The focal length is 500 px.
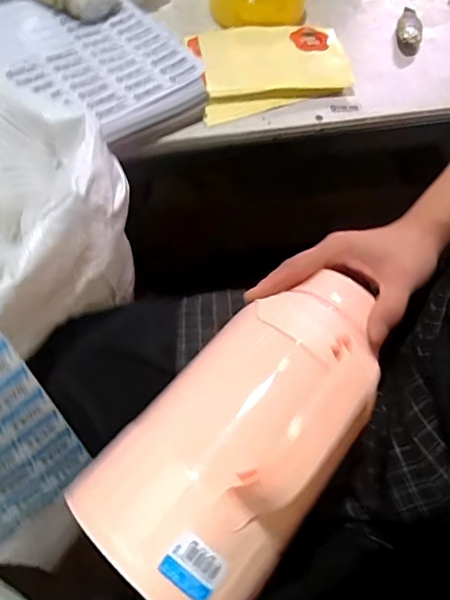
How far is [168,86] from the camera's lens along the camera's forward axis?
565 mm

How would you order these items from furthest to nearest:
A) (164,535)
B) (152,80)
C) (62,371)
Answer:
1. (152,80)
2. (62,371)
3. (164,535)

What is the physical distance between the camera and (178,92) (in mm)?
563

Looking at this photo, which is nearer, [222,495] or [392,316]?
[222,495]

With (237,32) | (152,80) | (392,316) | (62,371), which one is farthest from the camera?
(237,32)

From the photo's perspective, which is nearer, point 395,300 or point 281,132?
point 395,300

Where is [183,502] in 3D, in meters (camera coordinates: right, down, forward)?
(-0.023, 0.116, 0.299)

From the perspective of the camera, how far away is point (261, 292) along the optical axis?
39.5 cm

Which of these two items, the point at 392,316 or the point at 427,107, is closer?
the point at 392,316

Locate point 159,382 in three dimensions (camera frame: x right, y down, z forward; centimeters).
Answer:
(-5.6, 7.1, 44.8)

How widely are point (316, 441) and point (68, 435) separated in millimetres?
250

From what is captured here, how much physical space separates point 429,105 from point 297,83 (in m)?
0.173

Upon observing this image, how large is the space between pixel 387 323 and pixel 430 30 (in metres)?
0.539

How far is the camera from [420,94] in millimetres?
626

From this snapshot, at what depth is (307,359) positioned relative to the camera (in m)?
0.327

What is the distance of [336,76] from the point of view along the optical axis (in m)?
0.628

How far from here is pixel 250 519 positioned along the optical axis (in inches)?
11.94

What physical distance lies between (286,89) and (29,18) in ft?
1.090

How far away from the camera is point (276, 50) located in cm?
64.2

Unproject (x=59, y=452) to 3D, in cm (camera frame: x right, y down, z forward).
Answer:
(-14.3, 13.2, 45.2)

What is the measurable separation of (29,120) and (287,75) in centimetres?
33.3

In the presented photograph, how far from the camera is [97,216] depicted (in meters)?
0.422

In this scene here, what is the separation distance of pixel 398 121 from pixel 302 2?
0.223 meters
